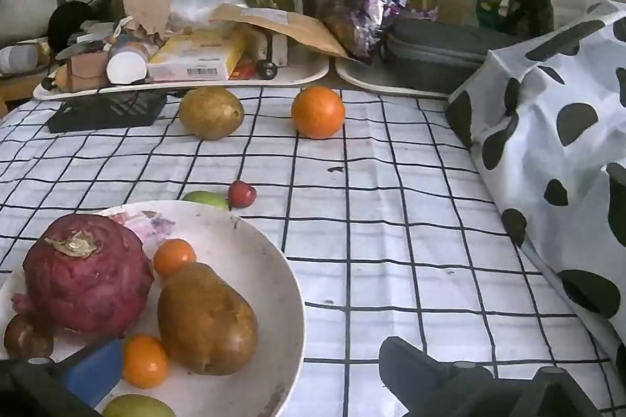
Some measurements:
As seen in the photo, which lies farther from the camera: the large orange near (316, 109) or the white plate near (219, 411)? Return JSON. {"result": "large orange"}
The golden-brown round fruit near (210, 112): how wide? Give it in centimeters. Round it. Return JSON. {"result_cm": 6}
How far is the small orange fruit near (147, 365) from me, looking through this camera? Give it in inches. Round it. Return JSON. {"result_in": 8}
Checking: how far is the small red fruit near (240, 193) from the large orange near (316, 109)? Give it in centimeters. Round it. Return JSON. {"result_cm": 12}
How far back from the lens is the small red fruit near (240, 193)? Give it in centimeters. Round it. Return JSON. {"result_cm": 32}
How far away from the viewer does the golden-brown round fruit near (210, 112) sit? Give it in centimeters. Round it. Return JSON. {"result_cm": 37}
